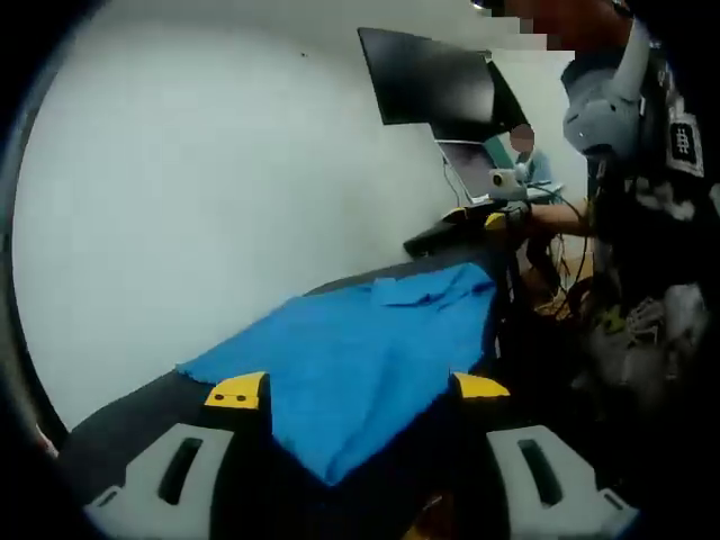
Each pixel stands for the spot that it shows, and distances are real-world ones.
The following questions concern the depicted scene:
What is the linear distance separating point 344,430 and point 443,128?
862mm

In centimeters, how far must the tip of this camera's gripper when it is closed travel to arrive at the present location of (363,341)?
17.4

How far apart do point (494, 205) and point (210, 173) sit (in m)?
0.865

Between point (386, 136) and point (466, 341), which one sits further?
point (386, 136)

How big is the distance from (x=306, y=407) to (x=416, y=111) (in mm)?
739

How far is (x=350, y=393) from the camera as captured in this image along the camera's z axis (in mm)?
192

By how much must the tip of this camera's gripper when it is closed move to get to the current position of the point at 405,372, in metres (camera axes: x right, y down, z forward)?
(0.039, 0.041, 0.072)

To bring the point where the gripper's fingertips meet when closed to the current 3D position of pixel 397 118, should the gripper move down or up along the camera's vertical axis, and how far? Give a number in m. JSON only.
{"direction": "up", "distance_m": 0.474}

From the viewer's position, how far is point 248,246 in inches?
29.58

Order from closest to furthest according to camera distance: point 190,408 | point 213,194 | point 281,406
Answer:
point 281,406, point 190,408, point 213,194

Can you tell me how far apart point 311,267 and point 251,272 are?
0.263 m

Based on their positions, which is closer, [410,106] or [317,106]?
[410,106]

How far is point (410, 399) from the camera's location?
15.8 centimetres

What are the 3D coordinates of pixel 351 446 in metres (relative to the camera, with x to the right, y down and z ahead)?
(-0.009, 0.117, 0.127)

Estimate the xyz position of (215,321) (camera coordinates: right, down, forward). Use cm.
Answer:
(-45.9, 15.8, 61.9)

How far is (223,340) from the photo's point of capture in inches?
24.55

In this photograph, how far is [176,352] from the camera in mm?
495

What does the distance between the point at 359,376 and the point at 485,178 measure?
2.458 ft

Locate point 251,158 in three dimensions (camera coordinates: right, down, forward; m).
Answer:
(-0.451, -0.447, 0.798)

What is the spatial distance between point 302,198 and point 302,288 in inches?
15.23

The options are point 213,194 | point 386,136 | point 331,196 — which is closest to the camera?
point 213,194

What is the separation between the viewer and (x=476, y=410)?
7.1 centimetres

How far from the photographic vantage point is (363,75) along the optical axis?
66.26 inches

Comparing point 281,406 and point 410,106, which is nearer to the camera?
point 281,406

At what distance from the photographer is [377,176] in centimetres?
144.4

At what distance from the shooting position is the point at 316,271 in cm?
96.7

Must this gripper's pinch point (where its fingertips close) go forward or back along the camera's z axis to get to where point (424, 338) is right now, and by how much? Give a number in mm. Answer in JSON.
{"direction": "forward", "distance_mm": 124}
